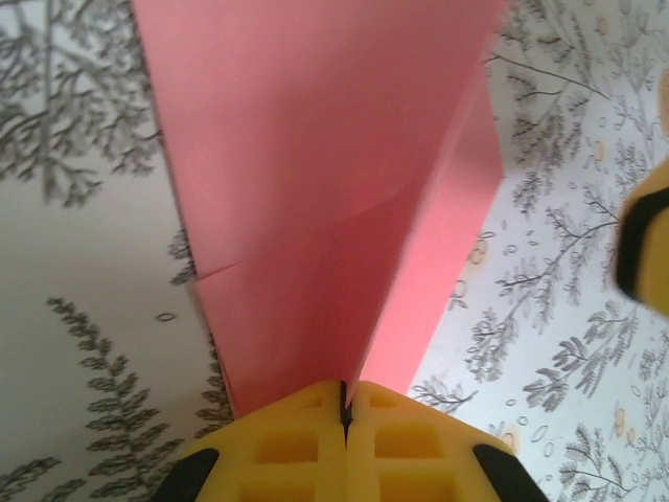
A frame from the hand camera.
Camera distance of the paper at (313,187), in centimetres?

9.5 cm

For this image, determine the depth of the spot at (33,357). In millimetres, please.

66 mm

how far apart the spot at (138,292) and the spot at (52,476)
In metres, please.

0.033 m

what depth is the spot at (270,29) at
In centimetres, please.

8.7 cm

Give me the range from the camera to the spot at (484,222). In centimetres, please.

13.4 cm

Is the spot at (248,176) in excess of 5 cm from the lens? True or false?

true

